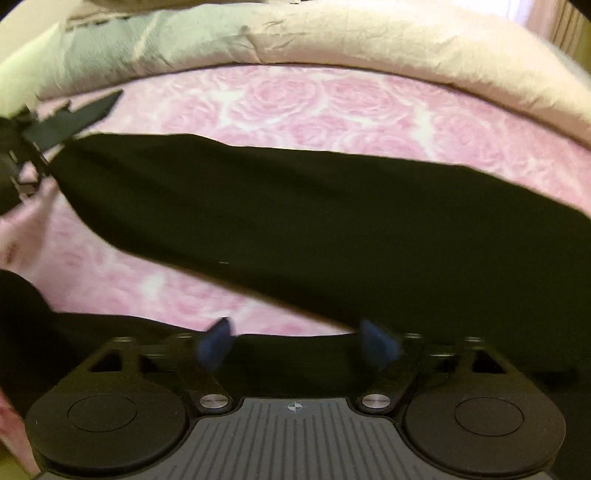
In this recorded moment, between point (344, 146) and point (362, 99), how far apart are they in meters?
0.115

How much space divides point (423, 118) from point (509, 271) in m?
0.242

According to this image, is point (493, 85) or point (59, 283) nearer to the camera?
point (59, 283)

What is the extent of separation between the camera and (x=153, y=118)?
366 mm

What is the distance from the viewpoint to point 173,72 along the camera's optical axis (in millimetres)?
445

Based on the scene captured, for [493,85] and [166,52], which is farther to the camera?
[166,52]

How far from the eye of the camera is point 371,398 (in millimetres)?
60

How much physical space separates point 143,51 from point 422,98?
1.843 feet

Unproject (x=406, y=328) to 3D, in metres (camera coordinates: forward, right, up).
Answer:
(0.187, 0.085, -0.052)

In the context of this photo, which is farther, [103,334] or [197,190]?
[197,190]

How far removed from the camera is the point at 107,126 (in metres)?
0.383

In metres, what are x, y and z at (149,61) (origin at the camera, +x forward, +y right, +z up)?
(0.421, -0.299, 0.414)

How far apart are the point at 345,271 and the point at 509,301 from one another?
154 mm

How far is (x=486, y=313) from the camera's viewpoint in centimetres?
18.4

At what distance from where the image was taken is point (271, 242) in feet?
0.753

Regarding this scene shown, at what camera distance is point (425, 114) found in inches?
12.77

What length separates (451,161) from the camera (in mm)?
283

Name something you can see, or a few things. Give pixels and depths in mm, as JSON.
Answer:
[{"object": "long black cloth garment", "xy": [295, 222], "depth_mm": 238}, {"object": "pink rose-patterned bedspread", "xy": [314, 99], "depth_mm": 348}]
